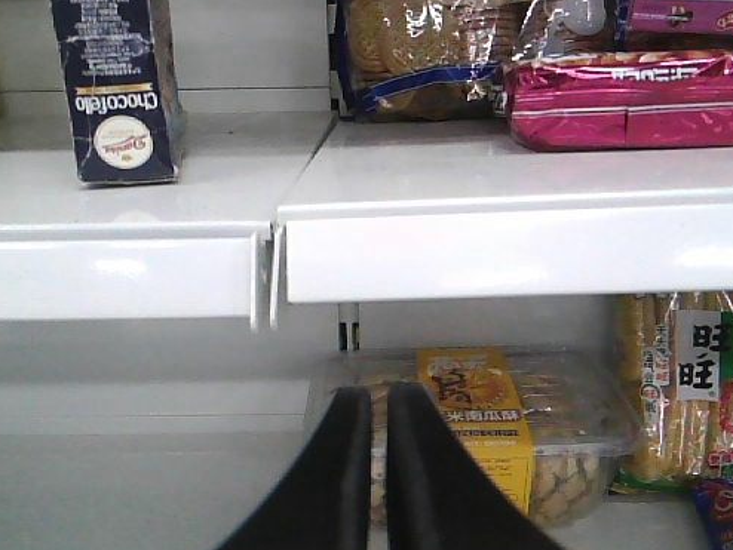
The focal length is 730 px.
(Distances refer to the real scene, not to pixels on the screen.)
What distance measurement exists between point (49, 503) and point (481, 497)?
2.009ft

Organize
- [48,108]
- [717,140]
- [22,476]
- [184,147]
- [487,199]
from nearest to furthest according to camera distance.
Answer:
[487,199] < [717,140] < [184,147] < [48,108] < [22,476]

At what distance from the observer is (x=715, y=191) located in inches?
9.78

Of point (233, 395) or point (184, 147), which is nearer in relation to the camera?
point (184, 147)

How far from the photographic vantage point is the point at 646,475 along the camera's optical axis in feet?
1.862

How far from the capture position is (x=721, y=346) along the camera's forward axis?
56.3 cm

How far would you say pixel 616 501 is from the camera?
1.859 feet

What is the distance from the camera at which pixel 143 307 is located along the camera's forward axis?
0.265 meters

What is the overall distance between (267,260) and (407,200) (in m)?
0.055

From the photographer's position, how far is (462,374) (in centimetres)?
58.0

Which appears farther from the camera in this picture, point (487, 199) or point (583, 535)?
point (583, 535)

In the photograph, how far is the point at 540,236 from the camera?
9.62 inches

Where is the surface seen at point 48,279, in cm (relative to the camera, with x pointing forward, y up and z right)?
(26.7, -0.2, -11.4)

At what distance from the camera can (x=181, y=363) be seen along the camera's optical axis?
66.4cm

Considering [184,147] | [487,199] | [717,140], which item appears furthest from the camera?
[184,147]

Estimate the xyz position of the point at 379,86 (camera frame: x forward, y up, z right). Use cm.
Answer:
(47.7, 12.4, 0.8)

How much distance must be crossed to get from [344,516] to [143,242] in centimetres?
20.5

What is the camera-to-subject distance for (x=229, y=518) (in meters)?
0.579

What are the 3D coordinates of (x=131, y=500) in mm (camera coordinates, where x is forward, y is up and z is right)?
(605, -183, -190)

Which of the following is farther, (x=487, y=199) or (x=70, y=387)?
(x=70, y=387)

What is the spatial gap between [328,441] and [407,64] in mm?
407

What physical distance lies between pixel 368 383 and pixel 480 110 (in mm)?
234

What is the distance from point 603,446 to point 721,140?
0.808 feet
